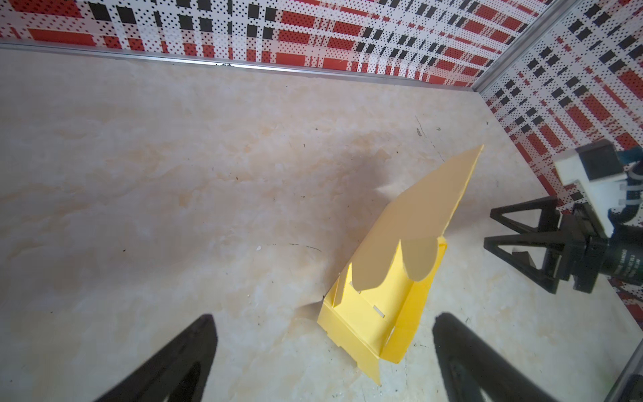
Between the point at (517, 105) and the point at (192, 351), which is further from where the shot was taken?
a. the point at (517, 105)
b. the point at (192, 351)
a

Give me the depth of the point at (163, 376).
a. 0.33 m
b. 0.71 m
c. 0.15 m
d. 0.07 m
d

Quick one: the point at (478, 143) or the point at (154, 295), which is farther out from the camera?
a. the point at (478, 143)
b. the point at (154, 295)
a

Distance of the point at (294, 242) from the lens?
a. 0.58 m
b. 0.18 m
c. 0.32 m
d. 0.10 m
c

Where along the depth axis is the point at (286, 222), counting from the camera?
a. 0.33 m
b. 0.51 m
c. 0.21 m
a

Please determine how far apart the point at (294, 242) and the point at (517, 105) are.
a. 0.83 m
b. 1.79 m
a

